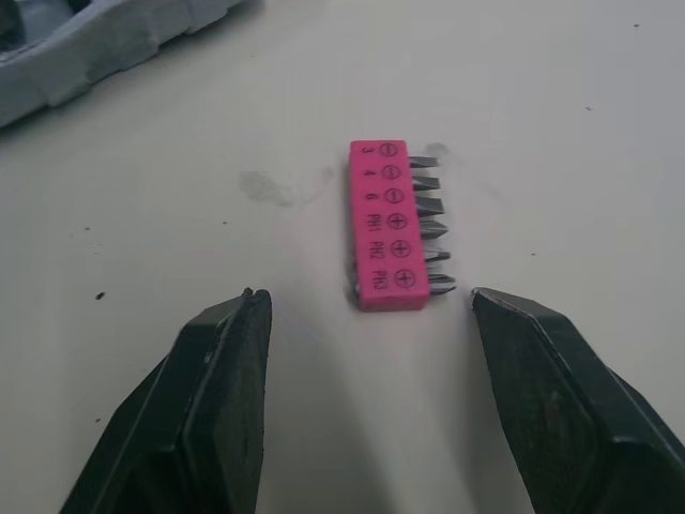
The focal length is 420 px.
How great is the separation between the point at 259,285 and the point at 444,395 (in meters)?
0.05

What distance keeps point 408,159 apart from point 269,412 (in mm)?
71

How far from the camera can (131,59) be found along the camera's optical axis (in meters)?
0.14

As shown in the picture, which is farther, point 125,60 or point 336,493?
point 125,60

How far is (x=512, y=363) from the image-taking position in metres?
0.08

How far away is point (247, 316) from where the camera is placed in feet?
0.28

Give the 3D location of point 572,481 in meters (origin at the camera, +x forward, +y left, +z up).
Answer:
(0.061, -0.033, -0.033)

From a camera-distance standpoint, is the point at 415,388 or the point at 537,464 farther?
the point at 415,388

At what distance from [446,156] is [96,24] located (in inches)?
4.26

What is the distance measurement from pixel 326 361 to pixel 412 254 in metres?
0.03

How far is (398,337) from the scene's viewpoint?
104mm

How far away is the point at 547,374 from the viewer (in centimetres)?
6.7

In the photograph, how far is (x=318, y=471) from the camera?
88 millimetres

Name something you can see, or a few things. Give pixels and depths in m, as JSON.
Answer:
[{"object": "loose pink bit holder", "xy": [387, 226], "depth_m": 0.103}]

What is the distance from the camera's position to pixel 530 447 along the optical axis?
7.4 cm

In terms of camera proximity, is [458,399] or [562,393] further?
[458,399]

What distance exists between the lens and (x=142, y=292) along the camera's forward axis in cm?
10.8

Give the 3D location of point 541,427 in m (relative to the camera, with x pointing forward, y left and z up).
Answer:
(0.069, -0.032, -0.029)
